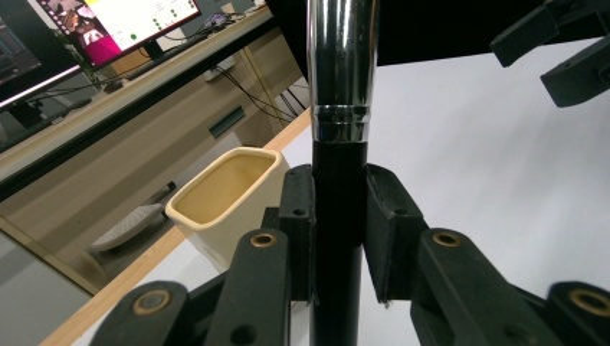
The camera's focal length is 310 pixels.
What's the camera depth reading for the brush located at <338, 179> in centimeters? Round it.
8

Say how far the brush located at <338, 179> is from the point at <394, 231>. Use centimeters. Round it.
2

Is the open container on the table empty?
Yes, the container looks empty inside.

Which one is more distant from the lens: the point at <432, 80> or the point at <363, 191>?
point at <432, 80>

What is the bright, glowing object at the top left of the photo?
It is a computer monitor that is switched on.

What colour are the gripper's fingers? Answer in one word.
Black

